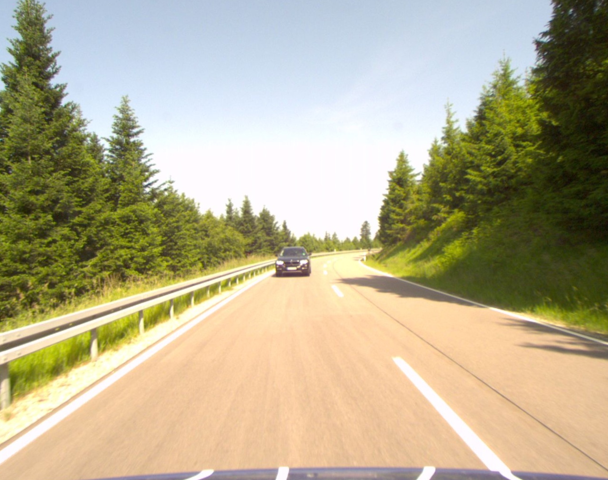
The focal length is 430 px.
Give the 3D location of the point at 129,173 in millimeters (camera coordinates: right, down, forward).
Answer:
(-9535, -3543, 23024)

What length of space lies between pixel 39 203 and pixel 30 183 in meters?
1.02

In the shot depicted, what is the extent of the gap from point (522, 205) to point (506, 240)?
284 centimetres

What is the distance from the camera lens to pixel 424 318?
10.1 metres

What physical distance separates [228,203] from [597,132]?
172ft

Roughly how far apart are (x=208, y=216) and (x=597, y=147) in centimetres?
3583

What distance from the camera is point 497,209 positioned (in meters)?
22.8

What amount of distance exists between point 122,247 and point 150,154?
368 inches

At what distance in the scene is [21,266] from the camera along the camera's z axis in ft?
51.3

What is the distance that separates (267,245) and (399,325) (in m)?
56.0

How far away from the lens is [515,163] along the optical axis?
80.5ft

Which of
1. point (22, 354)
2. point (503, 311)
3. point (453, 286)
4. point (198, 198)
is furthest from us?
point (198, 198)

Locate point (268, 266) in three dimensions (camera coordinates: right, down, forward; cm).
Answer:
(-293, 213, 3327)

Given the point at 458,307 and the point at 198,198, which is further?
the point at 198,198

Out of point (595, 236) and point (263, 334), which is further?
point (595, 236)

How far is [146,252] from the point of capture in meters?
22.7

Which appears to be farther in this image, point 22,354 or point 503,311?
point 503,311

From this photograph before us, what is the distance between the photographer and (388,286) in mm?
18034

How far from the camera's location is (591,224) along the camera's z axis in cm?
1292

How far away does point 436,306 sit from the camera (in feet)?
40.2

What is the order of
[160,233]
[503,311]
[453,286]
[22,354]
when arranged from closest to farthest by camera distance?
[22,354] < [503,311] < [453,286] < [160,233]

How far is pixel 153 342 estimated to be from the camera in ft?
26.0

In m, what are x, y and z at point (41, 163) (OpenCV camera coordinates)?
(-10.40, -2.97, 16.55)
